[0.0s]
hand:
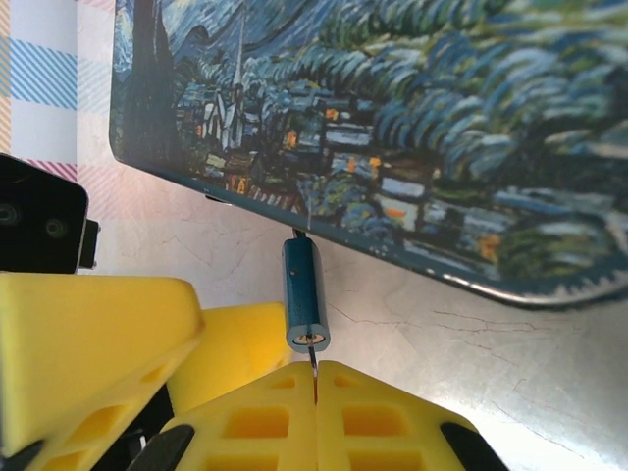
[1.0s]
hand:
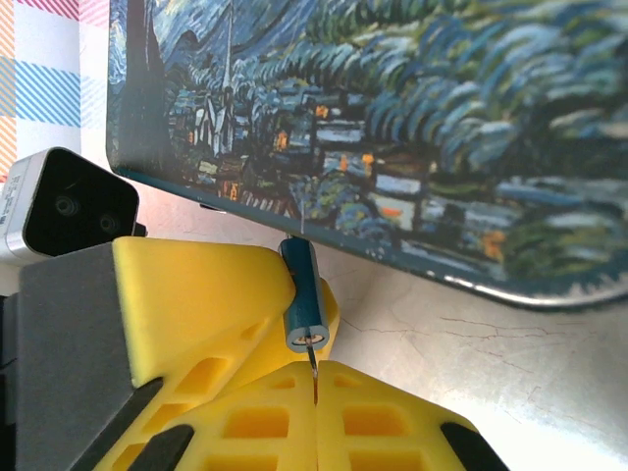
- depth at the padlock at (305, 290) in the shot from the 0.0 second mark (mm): 97
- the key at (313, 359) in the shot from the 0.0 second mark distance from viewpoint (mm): 91
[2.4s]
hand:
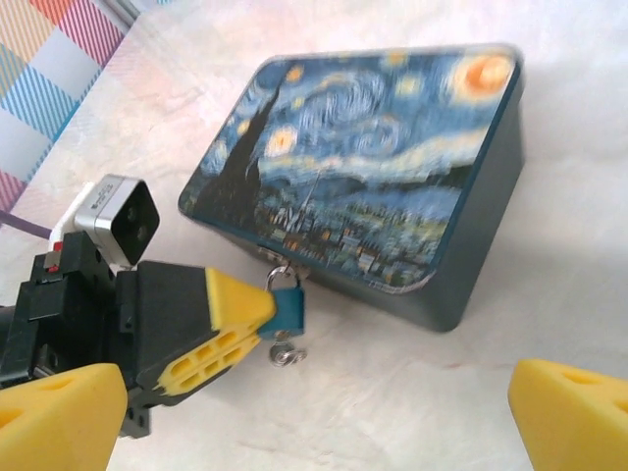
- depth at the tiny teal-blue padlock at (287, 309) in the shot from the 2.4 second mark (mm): 201
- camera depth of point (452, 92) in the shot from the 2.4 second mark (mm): 182
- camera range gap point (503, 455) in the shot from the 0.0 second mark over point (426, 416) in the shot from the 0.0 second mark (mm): 47
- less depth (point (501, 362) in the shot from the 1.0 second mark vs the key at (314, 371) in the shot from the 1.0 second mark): key at (314, 371) in the shot from the 1.0 second mark
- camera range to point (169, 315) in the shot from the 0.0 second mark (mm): 82
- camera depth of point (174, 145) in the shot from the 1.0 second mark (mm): 100
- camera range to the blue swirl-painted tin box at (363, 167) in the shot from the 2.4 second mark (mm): 187
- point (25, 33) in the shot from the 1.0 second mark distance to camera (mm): 583
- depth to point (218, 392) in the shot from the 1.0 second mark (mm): 94
